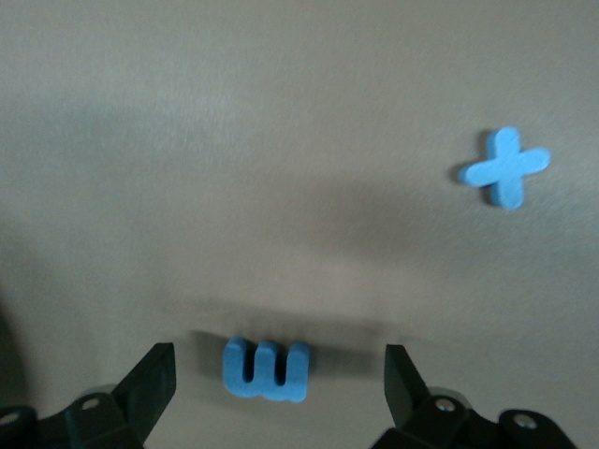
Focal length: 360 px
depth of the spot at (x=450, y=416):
3.9 inches
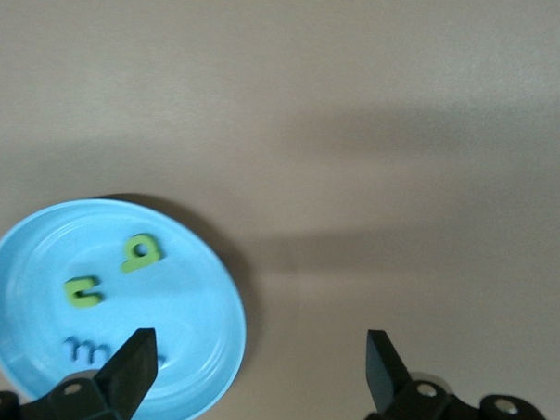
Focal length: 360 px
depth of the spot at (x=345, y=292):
11.2 inches
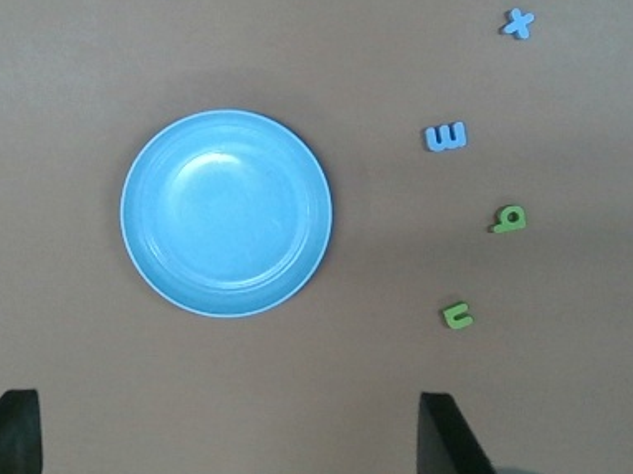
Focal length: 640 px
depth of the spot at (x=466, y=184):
25.2 inches
